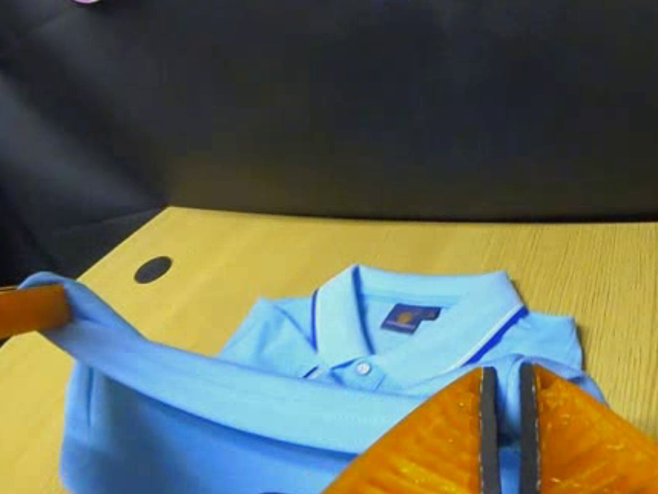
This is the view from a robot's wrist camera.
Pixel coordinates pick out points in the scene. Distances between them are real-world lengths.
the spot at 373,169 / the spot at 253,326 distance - 19.0 cm.
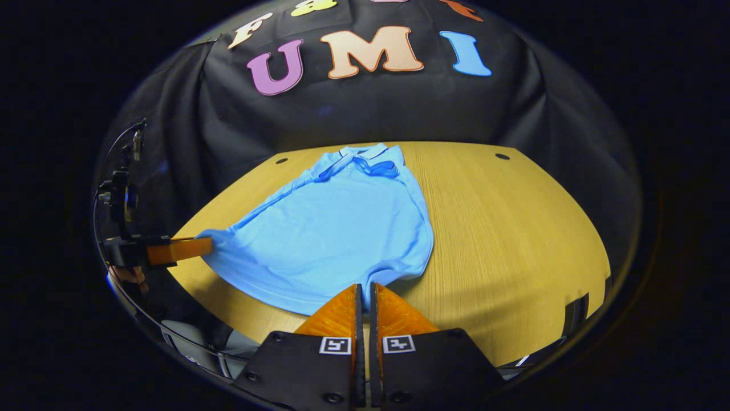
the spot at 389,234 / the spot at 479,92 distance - 72.2 cm.
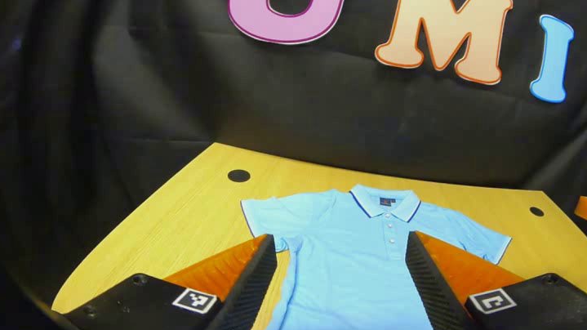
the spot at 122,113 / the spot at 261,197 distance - 51.2 cm.
